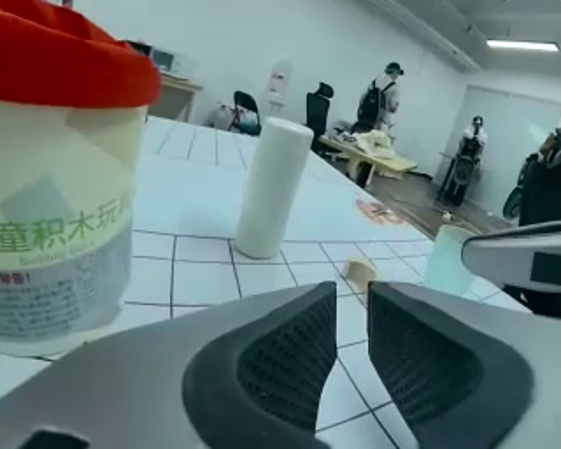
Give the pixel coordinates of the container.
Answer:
(32, 216)

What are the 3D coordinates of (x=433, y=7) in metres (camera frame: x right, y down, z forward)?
(2.534, -3.718, 3.050)

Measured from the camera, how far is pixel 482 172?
4.064 m

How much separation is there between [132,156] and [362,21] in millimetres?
4506

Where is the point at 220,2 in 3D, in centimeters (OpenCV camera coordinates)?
(-94.9, -271.8, 269.0)

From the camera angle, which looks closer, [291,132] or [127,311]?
[127,311]

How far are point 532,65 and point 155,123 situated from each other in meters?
6.010

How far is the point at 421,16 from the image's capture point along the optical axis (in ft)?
10.177

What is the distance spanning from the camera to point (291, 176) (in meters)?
0.309

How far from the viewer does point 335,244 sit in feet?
1.424

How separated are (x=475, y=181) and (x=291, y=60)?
4140 mm

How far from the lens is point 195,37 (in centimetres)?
286.3

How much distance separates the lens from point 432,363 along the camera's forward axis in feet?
0.219

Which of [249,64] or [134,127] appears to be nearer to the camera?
[134,127]

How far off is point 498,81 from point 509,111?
764mm

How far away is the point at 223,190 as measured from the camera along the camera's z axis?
1.691 ft

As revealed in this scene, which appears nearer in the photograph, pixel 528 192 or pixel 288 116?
pixel 528 192

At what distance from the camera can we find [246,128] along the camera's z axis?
10.114ft
